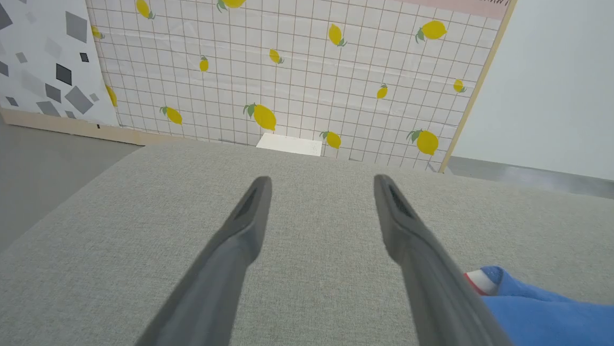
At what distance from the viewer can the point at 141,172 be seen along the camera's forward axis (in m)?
0.362

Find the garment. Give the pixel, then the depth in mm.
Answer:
(569,329), 181 mm

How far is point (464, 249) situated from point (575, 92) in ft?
3.765

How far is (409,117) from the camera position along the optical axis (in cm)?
86.8

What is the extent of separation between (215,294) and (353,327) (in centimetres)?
17.8

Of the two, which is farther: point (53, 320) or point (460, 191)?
point (460, 191)

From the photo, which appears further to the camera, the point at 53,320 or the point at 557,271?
the point at 557,271

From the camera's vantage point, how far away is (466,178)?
17.40 inches

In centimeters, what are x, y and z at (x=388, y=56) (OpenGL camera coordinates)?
(25.2, 35.9, -77.2)

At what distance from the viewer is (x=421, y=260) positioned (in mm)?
67

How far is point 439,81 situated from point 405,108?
0.131m

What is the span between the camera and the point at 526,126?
3.327 feet

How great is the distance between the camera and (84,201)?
310mm

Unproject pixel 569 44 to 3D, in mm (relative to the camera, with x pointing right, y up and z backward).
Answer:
(937, 458, -836)

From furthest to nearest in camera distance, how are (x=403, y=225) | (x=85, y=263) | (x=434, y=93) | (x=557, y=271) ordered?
1. (x=434, y=93)
2. (x=557, y=271)
3. (x=85, y=263)
4. (x=403, y=225)

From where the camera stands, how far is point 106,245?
0.831ft

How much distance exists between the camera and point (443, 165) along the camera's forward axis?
95.5cm

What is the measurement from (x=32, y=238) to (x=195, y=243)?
0.171 metres
